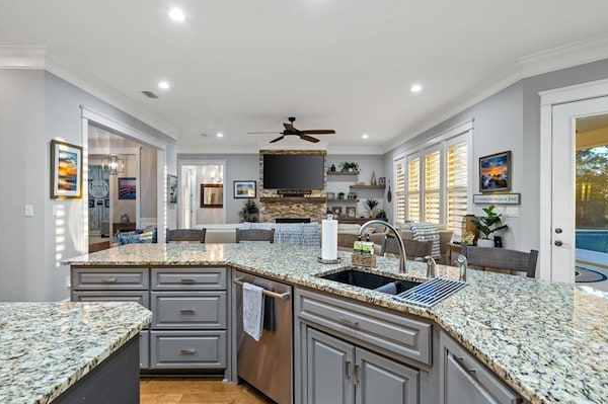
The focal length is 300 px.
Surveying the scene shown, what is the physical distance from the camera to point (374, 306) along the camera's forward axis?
1373mm

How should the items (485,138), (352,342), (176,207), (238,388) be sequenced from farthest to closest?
(176,207) → (485,138) → (238,388) → (352,342)

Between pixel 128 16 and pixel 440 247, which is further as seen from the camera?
pixel 440 247

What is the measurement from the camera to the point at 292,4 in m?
2.28

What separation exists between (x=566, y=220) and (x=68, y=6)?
474 cm

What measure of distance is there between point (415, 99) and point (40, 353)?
187 inches

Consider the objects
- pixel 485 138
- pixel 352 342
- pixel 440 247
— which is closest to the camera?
pixel 352 342

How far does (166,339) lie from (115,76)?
10.3 ft

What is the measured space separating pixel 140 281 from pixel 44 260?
1737 mm

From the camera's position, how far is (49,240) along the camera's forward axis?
10.4ft

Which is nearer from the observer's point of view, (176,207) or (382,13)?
(382,13)

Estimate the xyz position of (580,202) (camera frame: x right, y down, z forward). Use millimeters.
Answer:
(2672, -1, 2947)

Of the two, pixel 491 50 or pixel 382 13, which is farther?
pixel 491 50

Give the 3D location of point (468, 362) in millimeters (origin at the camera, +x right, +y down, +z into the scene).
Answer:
(530, 518, 986)

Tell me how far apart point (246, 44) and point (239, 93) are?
4.58 feet

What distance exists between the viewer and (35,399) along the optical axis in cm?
65

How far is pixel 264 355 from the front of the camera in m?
1.97

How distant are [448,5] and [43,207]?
13.7 feet

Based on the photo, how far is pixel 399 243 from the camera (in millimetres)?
1720

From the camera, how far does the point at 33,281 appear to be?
3096 mm

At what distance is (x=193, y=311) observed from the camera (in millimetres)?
2221

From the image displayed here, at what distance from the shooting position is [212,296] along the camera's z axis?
2.22 meters

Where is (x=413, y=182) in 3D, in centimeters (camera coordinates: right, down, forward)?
(230, -41, 638)
